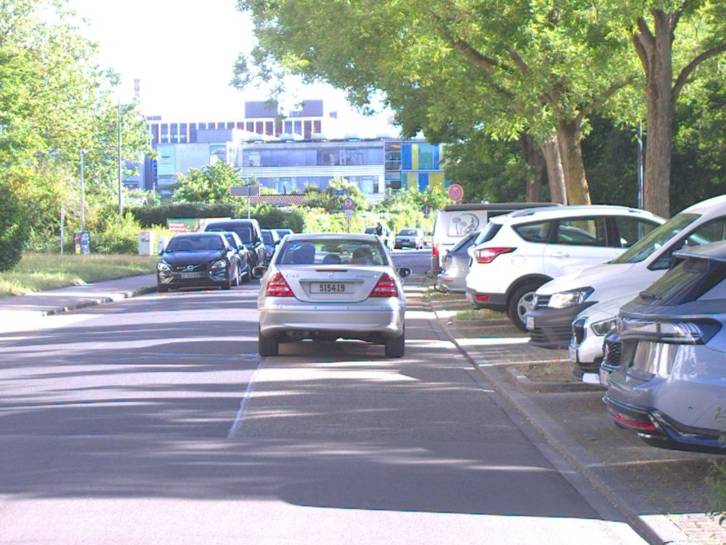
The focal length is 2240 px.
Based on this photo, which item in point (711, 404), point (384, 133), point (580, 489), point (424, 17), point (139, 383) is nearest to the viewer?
point (711, 404)

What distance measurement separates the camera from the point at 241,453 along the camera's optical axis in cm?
1594

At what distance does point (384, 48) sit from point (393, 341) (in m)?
25.7

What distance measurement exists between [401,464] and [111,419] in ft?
13.2

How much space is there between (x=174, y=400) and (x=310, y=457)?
4.92 m

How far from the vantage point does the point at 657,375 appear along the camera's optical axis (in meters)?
13.8

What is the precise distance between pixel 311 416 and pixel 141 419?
145cm

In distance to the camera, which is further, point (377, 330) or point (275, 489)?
point (377, 330)

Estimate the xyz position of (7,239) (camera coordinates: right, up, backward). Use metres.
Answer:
(-9.19, 0.84, -57.60)

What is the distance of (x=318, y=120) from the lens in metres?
56.4

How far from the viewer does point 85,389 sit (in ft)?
73.2

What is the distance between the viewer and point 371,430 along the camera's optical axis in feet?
59.0

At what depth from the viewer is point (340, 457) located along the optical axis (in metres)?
15.7

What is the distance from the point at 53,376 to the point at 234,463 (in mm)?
9476

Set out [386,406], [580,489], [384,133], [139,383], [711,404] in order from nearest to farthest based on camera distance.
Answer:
[711,404], [580,489], [386,406], [139,383], [384,133]

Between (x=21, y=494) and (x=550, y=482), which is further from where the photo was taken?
(x=550, y=482)

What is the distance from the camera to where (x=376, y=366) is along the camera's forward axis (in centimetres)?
2595

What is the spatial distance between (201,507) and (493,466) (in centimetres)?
331

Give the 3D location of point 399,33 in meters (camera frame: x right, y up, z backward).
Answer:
(0.78, 5.03, -47.48)

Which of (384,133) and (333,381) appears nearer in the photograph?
(333,381)

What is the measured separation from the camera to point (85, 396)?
21.5 metres

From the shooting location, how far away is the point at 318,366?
2575cm

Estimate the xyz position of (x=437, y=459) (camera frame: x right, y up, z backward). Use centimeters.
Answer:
(52, -131, -1582)
